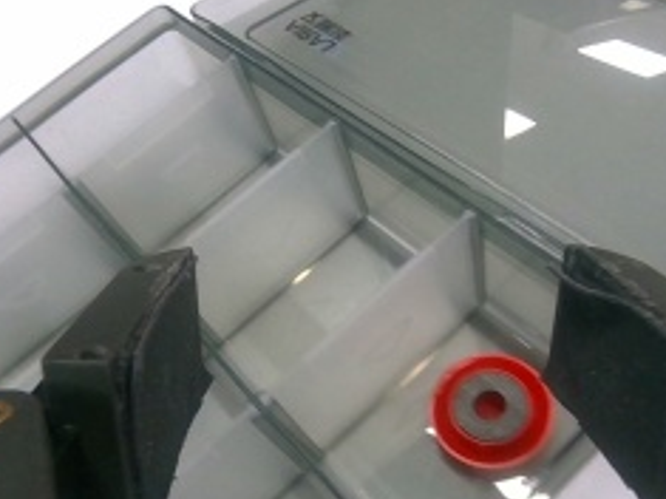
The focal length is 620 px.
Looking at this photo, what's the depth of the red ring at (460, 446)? Roughly 0.148 meters.
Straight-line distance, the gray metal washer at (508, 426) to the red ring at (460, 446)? Roughly 0.012 meters.
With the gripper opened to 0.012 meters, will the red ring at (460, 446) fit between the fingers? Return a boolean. False
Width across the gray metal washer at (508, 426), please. Roughly 0.018 meters.
